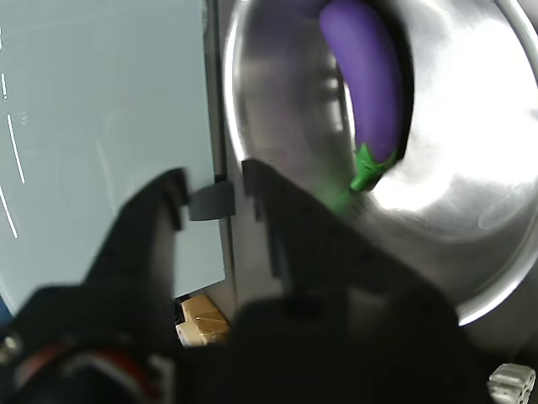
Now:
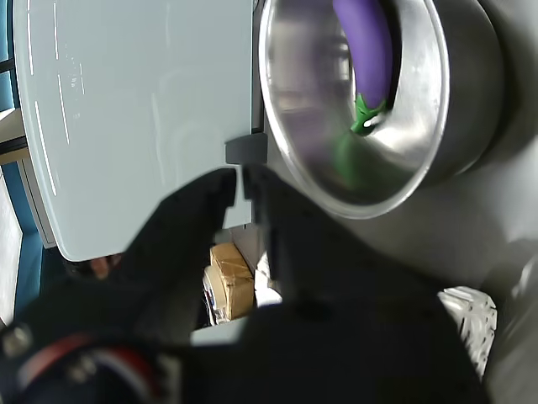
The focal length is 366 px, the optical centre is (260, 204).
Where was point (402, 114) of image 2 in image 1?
[418, 167]
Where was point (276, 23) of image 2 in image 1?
[246, 59]
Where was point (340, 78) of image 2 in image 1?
[332, 124]
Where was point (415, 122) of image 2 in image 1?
[437, 176]
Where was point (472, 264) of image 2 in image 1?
[505, 329]
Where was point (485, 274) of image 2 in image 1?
[520, 338]
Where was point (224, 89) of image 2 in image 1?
[177, 137]
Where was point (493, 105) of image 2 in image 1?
out of view
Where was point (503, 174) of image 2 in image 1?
out of view
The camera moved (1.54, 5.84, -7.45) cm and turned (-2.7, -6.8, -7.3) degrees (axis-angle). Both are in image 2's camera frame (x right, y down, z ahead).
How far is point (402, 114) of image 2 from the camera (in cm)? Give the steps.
Same point in image 1: (418, 167)
Lens distortion: too large to triangulate
Depth by eye ≈ 29.4 cm
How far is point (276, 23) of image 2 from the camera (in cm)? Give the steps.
Same point in image 1: (246, 59)
Lens distortion: too large to triangulate
Depth by eye ≈ 29.6 cm
